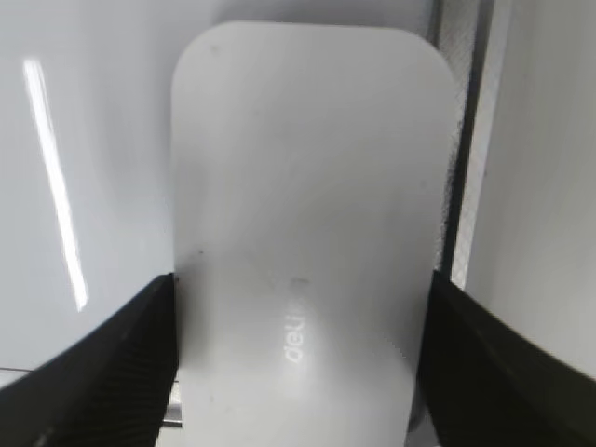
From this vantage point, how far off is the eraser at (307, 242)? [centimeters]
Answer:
11
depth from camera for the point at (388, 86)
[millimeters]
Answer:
97
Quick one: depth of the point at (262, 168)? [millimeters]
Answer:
103
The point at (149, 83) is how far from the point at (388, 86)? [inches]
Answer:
3
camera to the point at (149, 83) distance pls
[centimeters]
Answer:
14
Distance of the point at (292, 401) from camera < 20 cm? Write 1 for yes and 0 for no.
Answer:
1
